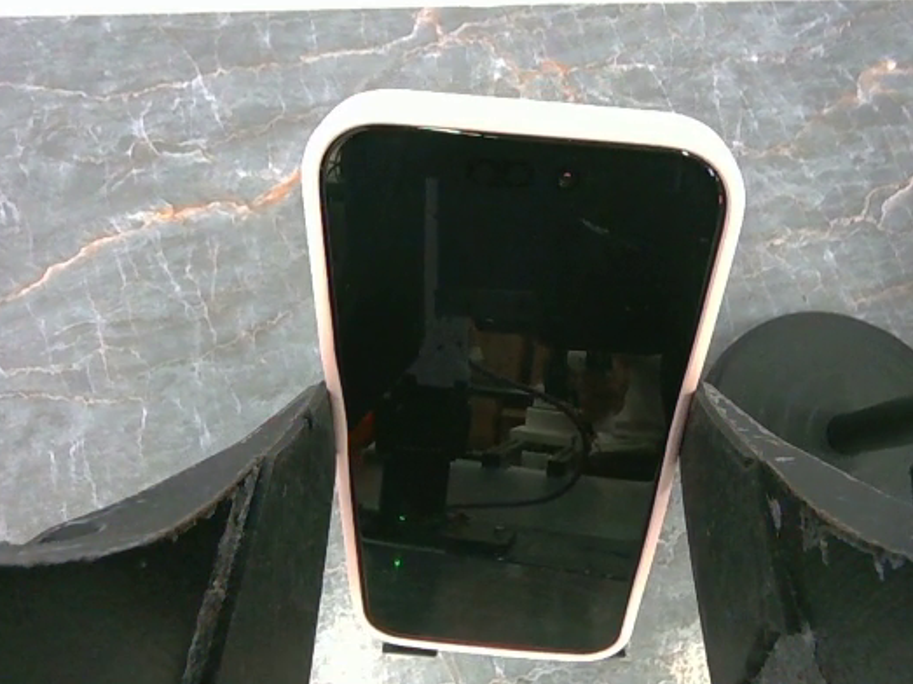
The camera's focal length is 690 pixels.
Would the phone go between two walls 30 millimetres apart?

No.

